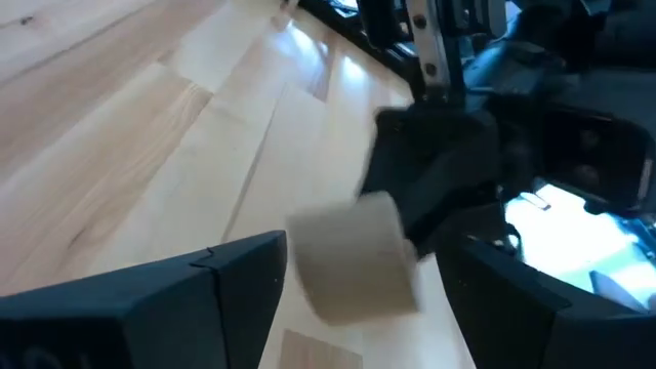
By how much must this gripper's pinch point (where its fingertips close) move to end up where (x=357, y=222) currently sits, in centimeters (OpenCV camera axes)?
(-0.1, -0.7, 0.9)

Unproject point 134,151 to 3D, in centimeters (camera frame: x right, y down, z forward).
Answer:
(-10.3, -1.9, 17.3)

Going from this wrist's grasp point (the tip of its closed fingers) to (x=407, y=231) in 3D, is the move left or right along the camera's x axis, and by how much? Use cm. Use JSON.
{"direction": "right", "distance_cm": 2.1}

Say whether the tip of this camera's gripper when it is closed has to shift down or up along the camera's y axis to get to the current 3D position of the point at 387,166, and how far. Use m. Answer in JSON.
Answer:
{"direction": "up", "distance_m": 0.029}

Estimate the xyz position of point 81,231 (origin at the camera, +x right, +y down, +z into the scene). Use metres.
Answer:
(-0.104, 0.018, 0.136)

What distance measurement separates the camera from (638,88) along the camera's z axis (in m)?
0.14

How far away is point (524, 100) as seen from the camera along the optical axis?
5.89 inches

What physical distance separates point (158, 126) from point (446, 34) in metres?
0.16

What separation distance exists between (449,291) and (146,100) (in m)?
0.20

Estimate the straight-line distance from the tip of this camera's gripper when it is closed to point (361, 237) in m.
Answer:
0.008

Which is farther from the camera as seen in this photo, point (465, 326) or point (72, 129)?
point (72, 129)

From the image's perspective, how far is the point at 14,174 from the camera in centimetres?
13.6

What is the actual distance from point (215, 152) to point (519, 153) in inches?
6.58

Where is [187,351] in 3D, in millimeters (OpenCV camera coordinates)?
(-21, 24, 48)

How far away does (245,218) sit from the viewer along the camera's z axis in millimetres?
187

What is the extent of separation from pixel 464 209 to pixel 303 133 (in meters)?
0.16

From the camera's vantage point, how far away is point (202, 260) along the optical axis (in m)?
0.07

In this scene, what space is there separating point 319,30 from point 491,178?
371mm

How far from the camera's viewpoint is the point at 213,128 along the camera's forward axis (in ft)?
0.71

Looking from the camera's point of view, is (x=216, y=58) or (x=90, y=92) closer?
(x=90, y=92)

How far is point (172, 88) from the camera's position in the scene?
8.61 inches

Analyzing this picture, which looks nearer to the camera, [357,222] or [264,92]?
[357,222]

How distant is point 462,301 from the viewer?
0.289 ft

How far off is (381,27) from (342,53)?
0.30 metres

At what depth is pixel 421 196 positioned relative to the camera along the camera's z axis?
0.14 m

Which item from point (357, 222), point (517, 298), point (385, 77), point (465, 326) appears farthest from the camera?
point (385, 77)

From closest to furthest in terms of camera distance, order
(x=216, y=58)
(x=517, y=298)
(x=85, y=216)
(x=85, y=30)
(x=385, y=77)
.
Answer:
(x=517, y=298), (x=85, y=216), (x=85, y=30), (x=216, y=58), (x=385, y=77)
